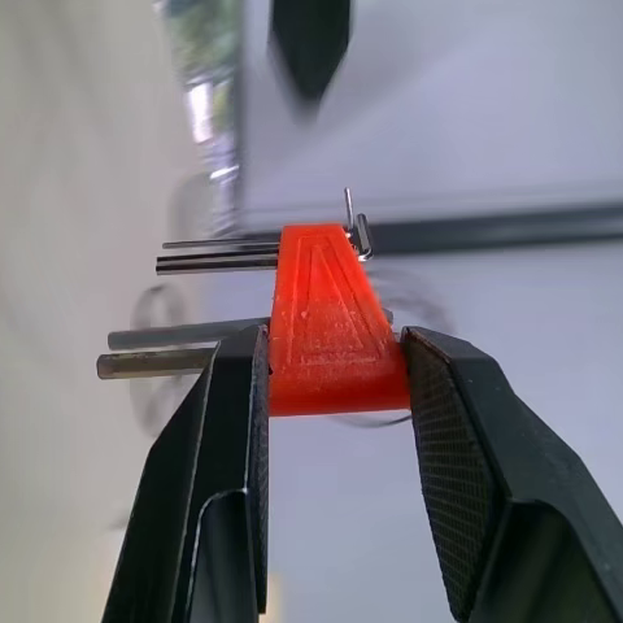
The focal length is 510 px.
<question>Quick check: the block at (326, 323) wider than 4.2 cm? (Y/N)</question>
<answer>N</answer>
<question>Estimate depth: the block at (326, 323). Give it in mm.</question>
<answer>approx. 107 mm</answer>
